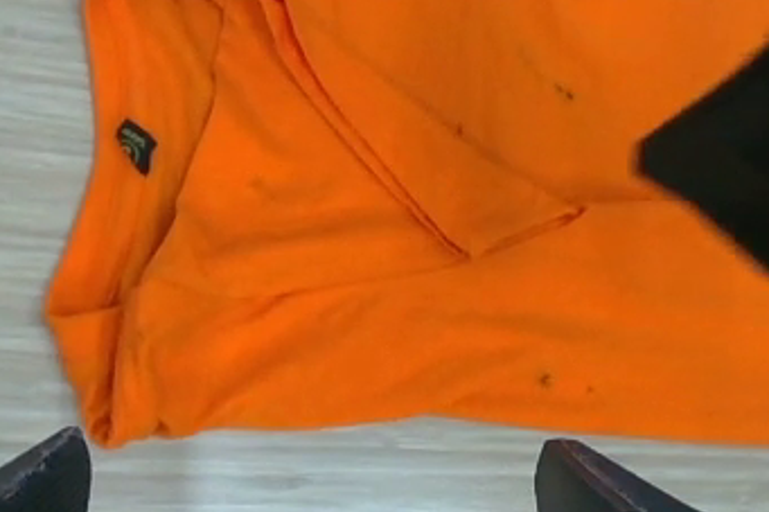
Looking at the image, is the orange cloth located at (395, 30) situated on the gripper's left or right?
Answer: right
Could you estimate how far the small black label located at (136, 140) is from the fingertips of the gripper, in cm?
Answer: 24.2 cm
From the tips of the fingers, how far forward along the approach axis is the orange cloth located at (395, 30), in cm?
Answer: 28.7 cm
